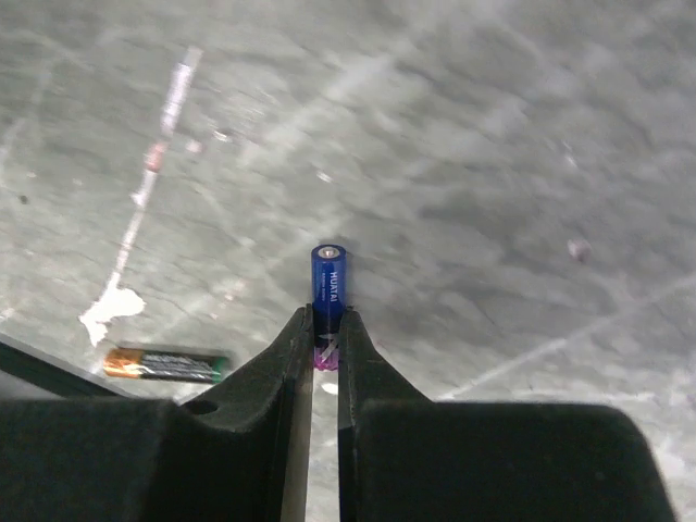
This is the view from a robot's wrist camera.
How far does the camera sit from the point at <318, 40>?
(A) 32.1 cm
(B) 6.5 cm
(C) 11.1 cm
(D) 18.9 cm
C
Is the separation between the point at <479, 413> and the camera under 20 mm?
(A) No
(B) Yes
A
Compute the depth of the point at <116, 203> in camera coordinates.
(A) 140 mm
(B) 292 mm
A
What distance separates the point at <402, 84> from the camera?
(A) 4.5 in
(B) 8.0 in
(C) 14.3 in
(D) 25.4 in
A
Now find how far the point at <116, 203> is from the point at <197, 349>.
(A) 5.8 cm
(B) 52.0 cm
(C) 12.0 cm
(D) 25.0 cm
A
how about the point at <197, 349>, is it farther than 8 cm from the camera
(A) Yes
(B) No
A
